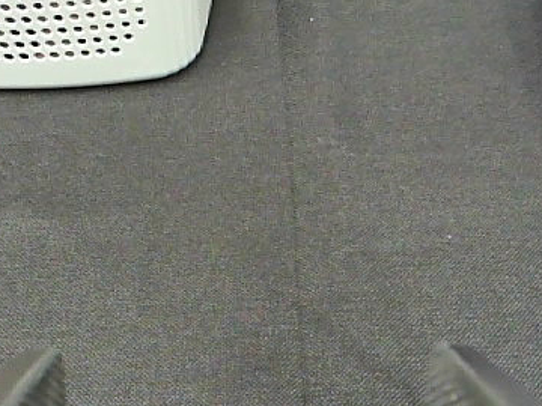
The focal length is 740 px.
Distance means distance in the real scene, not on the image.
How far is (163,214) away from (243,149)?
62mm

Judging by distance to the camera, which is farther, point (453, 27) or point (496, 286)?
point (453, 27)

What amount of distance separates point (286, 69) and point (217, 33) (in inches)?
2.30

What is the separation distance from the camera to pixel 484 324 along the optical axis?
1.153ft

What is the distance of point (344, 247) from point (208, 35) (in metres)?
0.19

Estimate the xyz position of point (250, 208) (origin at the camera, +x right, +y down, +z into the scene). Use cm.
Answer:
(-1.1, 0.3, 39.5)

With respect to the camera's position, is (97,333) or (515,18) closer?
(97,333)

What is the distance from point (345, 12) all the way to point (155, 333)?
26.4cm

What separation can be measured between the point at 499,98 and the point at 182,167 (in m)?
0.19

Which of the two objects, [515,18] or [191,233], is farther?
[515,18]

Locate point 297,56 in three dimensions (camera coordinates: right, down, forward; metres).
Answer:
(0.017, -0.093, 0.473)

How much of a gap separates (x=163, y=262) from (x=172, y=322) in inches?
1.41

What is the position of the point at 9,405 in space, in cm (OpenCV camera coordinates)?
(-3.3, 2.6, 9.4)

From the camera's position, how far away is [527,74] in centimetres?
45.8

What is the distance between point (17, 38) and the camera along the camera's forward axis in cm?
41.9

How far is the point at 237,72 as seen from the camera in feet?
1.52

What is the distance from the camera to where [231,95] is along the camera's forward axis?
452 millimetres

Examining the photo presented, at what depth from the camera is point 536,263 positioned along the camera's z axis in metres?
0.37

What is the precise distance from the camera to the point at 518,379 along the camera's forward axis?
334mm

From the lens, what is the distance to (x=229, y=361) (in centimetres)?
33.9

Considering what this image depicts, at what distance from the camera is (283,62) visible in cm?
47.0
